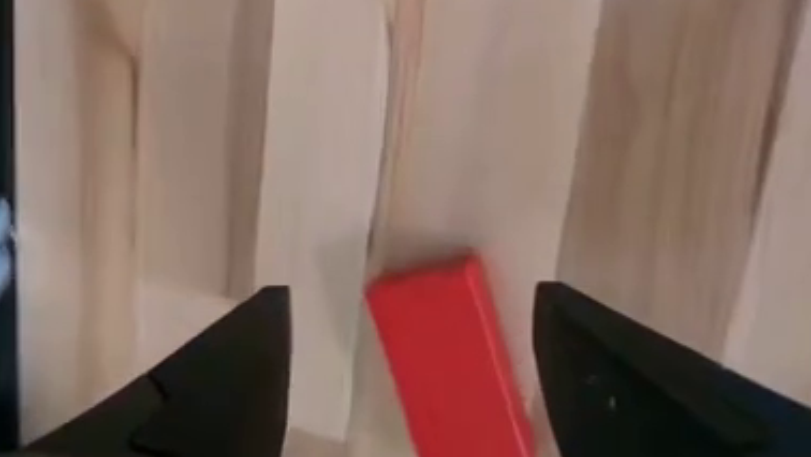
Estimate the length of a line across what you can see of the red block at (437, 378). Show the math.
Physical span ≈ 3.4 cm
Edge pixels: (396, 391), (509, 358)
Span in the image = √((509 − 396)² + (391 − 358)²) = 118 px
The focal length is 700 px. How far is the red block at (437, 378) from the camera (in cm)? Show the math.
Depth = focal length × physical span ÷ span in the image = 700 × 3.4 ÷ 118 = 20.2 cm
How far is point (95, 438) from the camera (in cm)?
6.1
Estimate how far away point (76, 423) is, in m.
0.07
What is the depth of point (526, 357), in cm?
20.4
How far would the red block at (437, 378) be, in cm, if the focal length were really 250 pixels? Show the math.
Depth = focal length × physical span ÷ span in the image = 250 × 3.4 ÷ 118 = 7.2 cm
